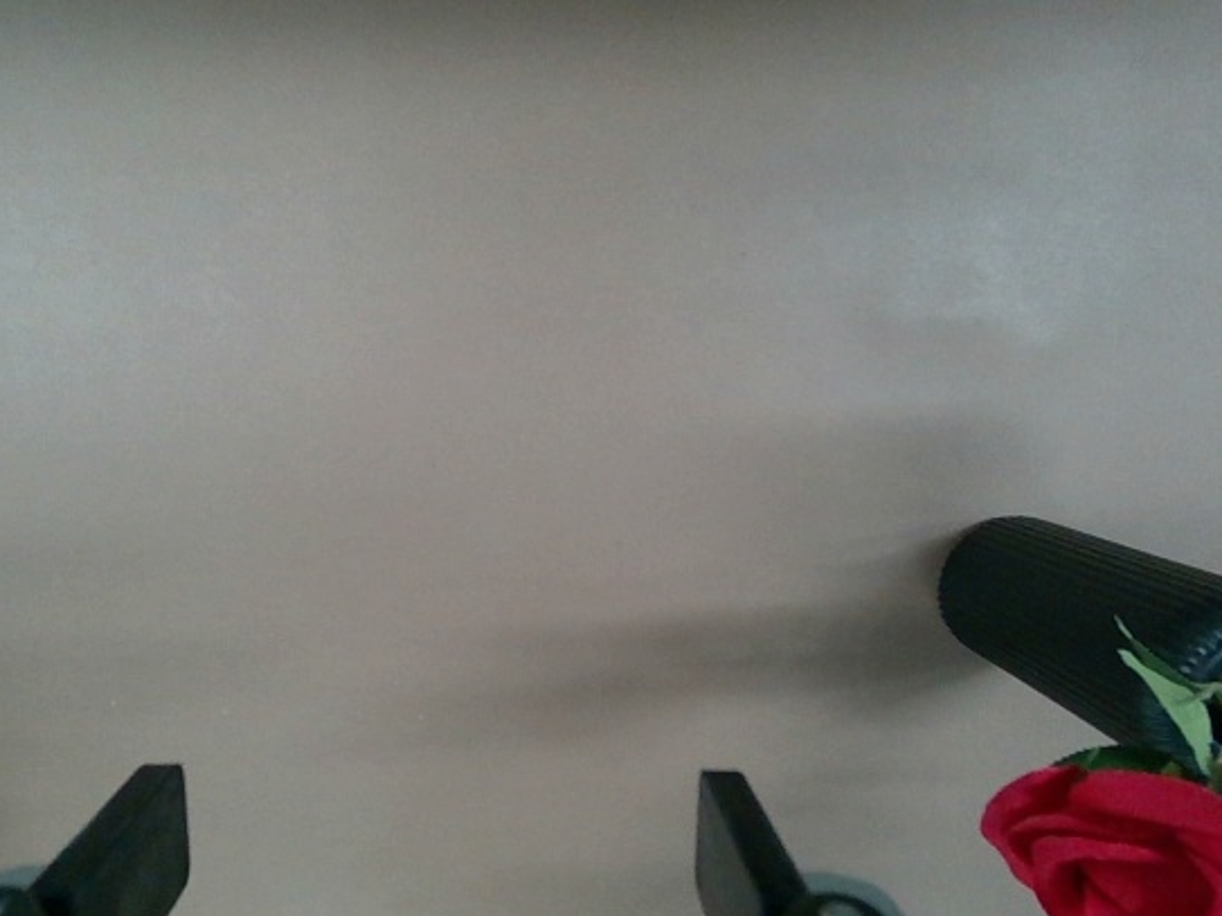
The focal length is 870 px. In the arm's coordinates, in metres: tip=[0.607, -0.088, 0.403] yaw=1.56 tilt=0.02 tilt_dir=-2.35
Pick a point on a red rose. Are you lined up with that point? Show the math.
Red rose: at (1110, 842)
Where the gripper would land: (496, 501)
Gap right in the picture ~ 0.168 m
Gap up in the picture ~ -0.046 m
Picture right, in the arm's axes = (cos(yaw), sin(yaw)) = (cos(1.56), sin(1.56)) = (0.011, 1.000)
Picture up, in the arm's axes = (-sin(yaw), cos(yaw)) = (-1.000, 0.011)
Move = gap right * picture right + gap up * picture up = 0.168 * (0.011, 1.000) + (-0.046) * (-1.000, 0.011) = (0.048, 0.167) m
Goal = tip + move = (0.607, -0.088) + (0.048, 0.167) = (0.655, 0.079) m
Length of the move = sqrt(0.048**2 + 0.167**2) = 0.174 m
Lined up (within 0.02 m)? 0.174 >= 0.02, so no
